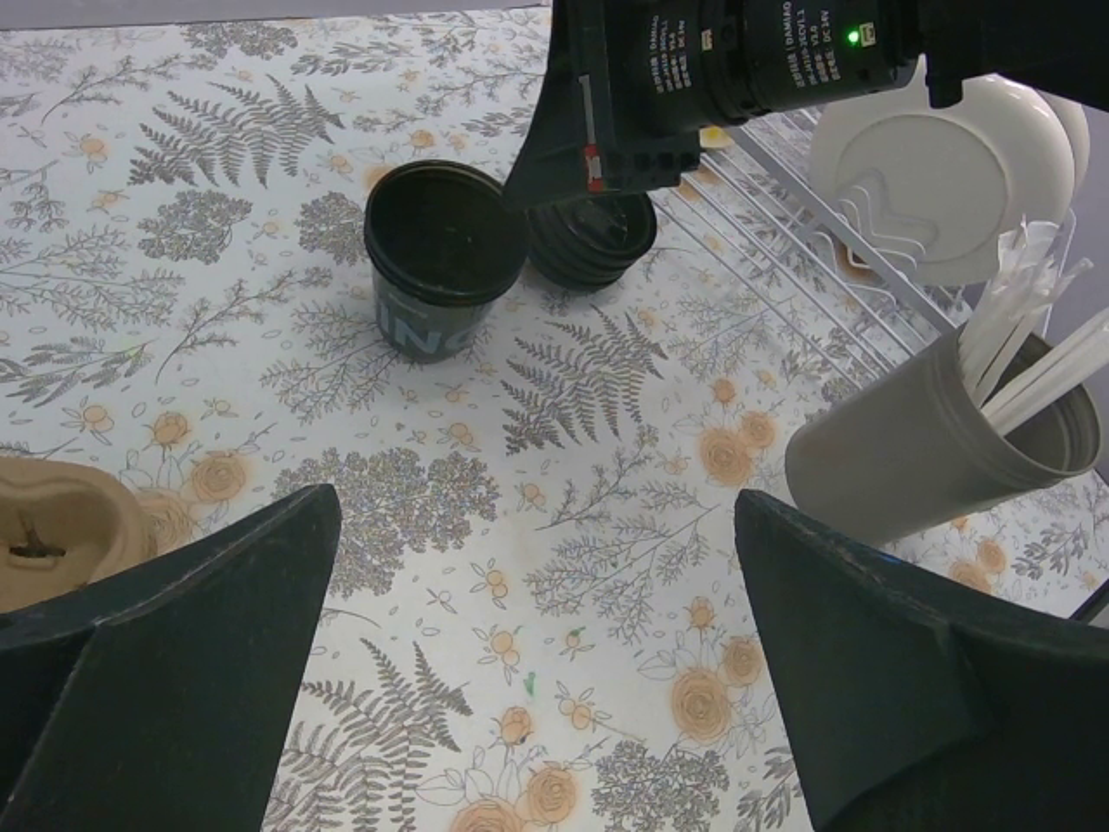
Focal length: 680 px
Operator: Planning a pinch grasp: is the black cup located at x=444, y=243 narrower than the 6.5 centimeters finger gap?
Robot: no
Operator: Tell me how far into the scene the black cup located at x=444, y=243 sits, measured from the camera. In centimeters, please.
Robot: Looks like 40.6 centimeters.
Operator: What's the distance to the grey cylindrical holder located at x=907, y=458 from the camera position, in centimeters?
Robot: It's roughly 41.3 centimeters from the lens.
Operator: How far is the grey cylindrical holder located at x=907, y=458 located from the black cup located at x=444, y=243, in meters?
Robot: Around 0.310 meters, point to point.
